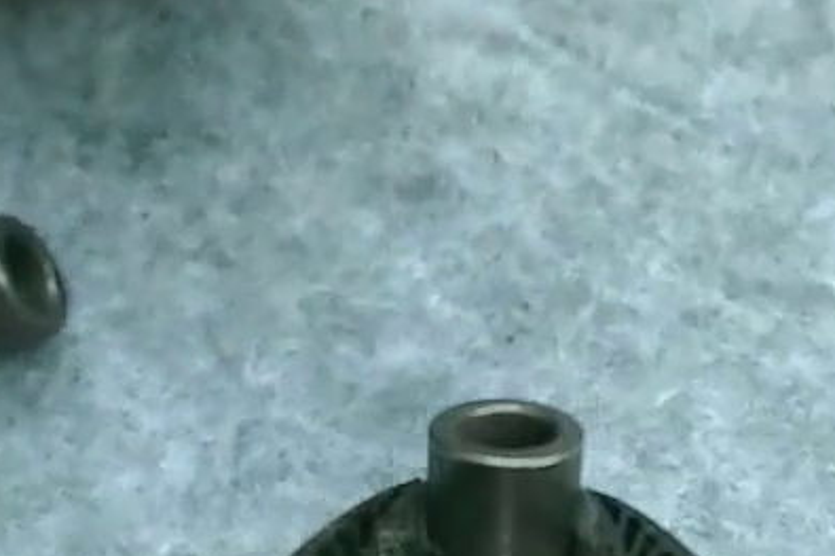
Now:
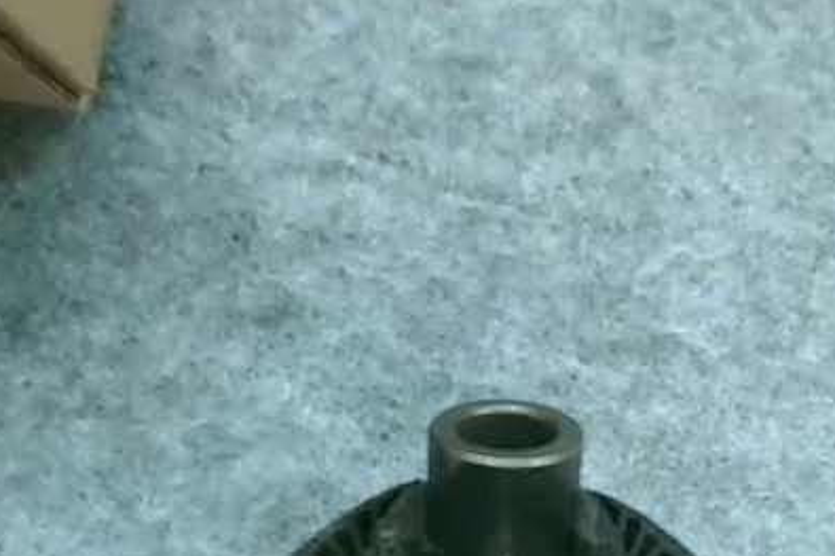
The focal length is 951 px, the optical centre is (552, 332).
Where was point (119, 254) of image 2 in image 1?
[264, 90]
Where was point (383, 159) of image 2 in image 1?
[560, 40]
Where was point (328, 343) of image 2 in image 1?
[469, 229]
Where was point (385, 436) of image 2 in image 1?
[511, 339]
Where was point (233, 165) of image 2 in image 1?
[401, 15]
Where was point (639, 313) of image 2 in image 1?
[797, 257]
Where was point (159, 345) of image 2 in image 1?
[291, 198]
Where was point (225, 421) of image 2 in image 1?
[348, 293]
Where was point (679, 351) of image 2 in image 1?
[829, 305]
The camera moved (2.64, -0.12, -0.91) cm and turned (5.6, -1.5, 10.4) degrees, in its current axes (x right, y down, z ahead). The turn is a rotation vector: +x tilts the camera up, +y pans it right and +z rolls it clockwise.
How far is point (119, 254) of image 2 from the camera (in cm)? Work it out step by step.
Match in image 1: (264, 90)
Lens distortion: small
Corrected for the turn = (264, 90) rotated by (-5.6, 1.5, -10.4) degrees = (266, 240)
Disparity in x = 266 - 119 = 147 px
Pixels from centre = 266 - 552 = -286 px
Depth = (focal length × move right - pixels from centre × move ahead) / disparity = (951 × 2.64 - (-286) × (-0.91)) / 147 = (2510.64 - 260.26) / 147 = 2250.38 / 147 = 15.3 cm
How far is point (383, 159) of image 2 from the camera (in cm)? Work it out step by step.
Match in image 1: (560, 40)
Lens distortion: small
Corrected for the turn = (560, 40) rotated by (-5.6, 1.5, -10.4) degrees = (541, 140)
Disparity in x = 541 - 383 = 158 px
Pixels from centre = 541 - 552 = -11 px
Depth = (focal length × move right - pixels from centre × move ahead) / disparity = (951 × 2.64 - (-11) × (-0.91)) / 158 = (2510.64 - 10.01) / 158 = 2500.63 / 158 = 15.8 cm
